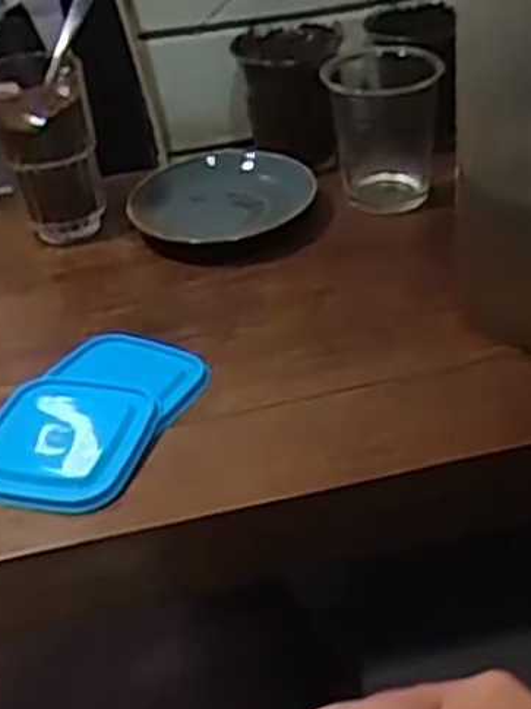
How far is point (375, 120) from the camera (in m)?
0.70
